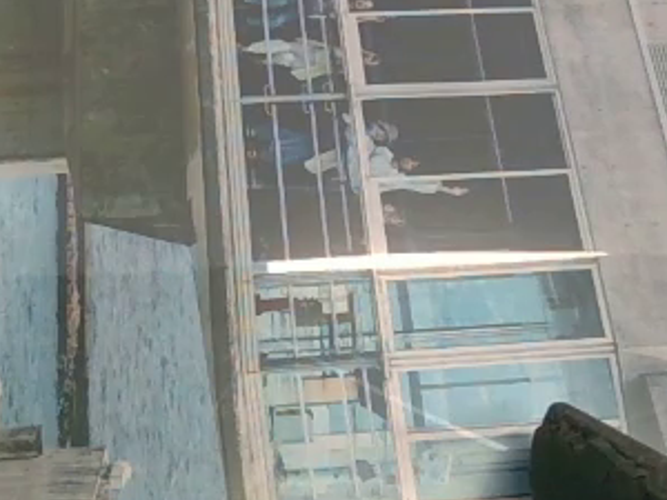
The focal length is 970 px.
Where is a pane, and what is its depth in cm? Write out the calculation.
Pixel: (536, 307)
Opposite edges: (394, 315), (596, 303)
Size in the image = √((596 - 394)² + (315 - 303)²) = 202 px
Real size ≈ 3.5 cm
Depth = focal length · real size / size in the image = 970 · 3.5 / 202 = 16.8 cm
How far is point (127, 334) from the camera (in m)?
0.161
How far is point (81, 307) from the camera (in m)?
0.163
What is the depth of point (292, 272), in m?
0.166
